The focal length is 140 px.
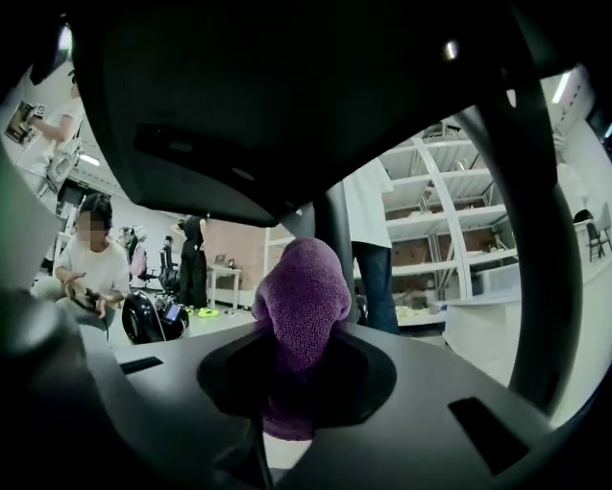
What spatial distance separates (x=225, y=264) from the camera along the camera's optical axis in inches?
108.93

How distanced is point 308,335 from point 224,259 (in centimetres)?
320.4

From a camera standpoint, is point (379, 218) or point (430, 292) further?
point (430, 292)

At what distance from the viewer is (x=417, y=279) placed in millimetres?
1512

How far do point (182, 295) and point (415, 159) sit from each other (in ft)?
12.16

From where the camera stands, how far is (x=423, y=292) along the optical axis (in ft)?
4.72

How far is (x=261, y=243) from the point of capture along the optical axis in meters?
2.81

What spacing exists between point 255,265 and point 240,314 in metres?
0.98

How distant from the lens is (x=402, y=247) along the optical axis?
168.0cm

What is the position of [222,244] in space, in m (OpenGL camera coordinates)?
(-2.136, 0.016, -3.401)

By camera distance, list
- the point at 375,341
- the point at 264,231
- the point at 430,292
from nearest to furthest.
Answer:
the point at 375,341
the point at 430,292
the point at 264,231

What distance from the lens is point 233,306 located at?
2.54m

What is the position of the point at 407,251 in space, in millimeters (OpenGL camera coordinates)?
(1297, -77, -1638)

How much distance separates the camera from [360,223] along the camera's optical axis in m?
0.66

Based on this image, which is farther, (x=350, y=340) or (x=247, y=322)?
(x=247, y=322)

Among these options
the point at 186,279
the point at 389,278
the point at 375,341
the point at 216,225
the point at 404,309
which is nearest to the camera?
the point at 375,341

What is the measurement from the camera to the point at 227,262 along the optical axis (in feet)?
9.38

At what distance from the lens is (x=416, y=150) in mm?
1262

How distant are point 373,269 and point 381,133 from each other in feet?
2.18

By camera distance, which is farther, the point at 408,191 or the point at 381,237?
the point at 408,191

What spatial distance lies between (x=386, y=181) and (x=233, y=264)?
3.12 metres

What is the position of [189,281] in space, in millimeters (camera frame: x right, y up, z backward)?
(-1754, -543, -1802)

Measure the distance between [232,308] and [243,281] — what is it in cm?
59.8
